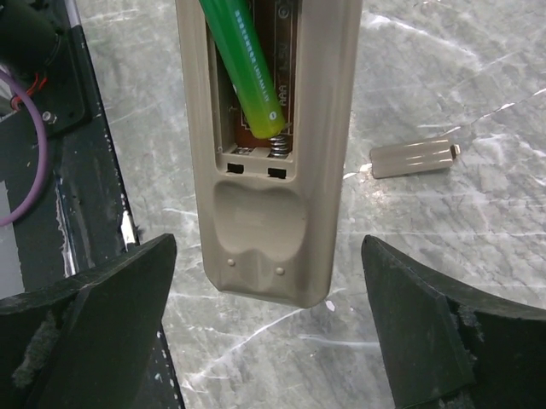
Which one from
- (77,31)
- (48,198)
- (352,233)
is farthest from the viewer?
(77,31)

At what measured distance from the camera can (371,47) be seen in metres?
0.277

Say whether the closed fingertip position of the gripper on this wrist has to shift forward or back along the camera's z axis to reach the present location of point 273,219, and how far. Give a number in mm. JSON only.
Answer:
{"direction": "back", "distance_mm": 43}

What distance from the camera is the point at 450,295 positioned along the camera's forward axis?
0.266 feet

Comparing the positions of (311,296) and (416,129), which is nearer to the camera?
(311,296)

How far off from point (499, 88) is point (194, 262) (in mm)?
271

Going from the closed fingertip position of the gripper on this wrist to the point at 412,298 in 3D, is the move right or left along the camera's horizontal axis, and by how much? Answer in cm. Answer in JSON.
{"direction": "right", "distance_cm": 4.1}

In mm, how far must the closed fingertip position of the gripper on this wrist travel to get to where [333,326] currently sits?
126

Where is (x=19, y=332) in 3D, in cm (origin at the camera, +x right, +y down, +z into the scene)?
(-4.9, 2.4, 6.2)

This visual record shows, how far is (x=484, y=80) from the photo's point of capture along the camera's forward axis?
0.251 meters

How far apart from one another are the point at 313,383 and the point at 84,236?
23.4 centimetres

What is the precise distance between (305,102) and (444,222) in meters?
0.190

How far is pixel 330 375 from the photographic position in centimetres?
23.7

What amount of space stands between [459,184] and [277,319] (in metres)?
0.167

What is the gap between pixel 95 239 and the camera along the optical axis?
0.300 m

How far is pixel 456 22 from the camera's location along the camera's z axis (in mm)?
264

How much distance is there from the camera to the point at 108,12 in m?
0.352

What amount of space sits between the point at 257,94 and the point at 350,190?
179mm

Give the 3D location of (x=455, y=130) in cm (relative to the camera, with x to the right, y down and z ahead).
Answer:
(13.2, -5.4, 24.9)

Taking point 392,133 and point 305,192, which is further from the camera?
point 392,133

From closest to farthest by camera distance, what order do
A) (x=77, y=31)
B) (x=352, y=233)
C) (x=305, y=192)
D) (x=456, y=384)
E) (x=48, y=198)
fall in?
(x=456, y=384) → (x=305, y=192) → (x=352, y=233) → (x=48, y=198) → (x=77, y=31)

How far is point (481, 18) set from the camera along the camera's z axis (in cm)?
26.0

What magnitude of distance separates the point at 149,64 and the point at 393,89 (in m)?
0.231

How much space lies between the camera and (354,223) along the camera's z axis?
0.253 m

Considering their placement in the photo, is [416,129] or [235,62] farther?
[416,129]

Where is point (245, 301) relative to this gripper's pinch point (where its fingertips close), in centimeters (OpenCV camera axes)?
(-2.1, 5.8, 11.2)

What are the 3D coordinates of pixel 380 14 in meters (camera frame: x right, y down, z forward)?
(0.086, -0.159, 0.280)
